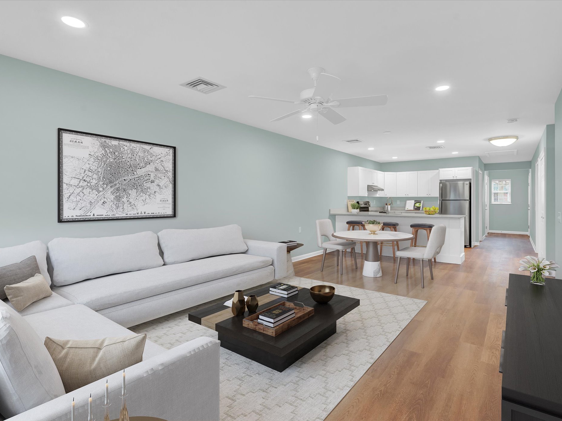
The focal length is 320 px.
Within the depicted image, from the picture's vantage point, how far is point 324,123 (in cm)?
502

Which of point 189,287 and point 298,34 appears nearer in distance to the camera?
point 298,34

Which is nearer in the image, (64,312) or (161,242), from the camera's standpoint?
(64,312)

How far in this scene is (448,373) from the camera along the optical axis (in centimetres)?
220

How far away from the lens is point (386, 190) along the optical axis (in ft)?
31.0

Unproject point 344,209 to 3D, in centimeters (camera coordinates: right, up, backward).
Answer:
(161, 2, -791)

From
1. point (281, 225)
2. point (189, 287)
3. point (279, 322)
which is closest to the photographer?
point (279, 322)

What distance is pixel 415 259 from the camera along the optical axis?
5.86m

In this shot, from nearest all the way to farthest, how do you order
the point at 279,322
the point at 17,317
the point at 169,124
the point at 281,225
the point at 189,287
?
1. the point at 17,317
2. the point at 279,322
3. the point at 189,287
4. the point at 169,124
5. the point at 281,225

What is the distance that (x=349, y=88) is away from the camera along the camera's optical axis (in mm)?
3374

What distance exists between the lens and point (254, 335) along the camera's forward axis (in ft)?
7.07

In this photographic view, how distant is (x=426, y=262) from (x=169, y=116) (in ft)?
16.5

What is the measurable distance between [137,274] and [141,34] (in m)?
2.12

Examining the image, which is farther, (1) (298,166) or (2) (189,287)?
(1) (298,166)

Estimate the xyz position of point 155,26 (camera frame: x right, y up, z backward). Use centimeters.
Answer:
(-89, 132, -232)

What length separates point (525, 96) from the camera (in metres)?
3.54

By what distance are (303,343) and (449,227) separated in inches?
195

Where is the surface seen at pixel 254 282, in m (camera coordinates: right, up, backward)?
(-0.31, -0.87, -3.86)

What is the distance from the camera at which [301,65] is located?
287 centimetres

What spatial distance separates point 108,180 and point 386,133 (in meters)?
4.41

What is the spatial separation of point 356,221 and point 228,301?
183 inches

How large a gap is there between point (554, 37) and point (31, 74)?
435 centimetres

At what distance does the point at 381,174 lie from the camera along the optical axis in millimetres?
9257
